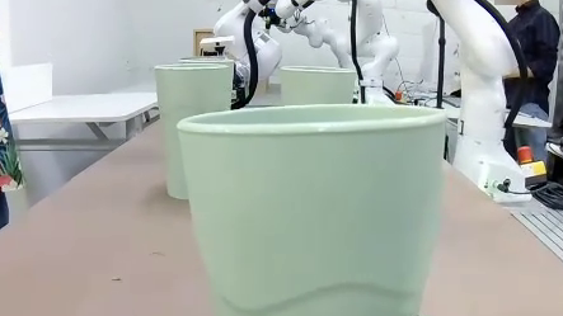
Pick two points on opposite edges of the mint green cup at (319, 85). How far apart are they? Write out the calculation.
True size: about 8.2 cm
Edges: (281, 85), (355, 85)
Size in pixels = 355 - 281 = 74 px
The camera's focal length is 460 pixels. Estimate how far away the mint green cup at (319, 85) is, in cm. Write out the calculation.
Depth = focal length * true size / size in pixels = 460 * 8.2 / 74 = 51.0 cm
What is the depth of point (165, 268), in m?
0.396
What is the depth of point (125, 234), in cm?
46.7
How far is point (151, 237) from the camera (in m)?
0.458
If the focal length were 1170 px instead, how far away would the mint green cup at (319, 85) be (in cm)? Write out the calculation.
Depth = focal length * true size / size in pixels = 1170 * 8.2 / 74 = 129.6 cm
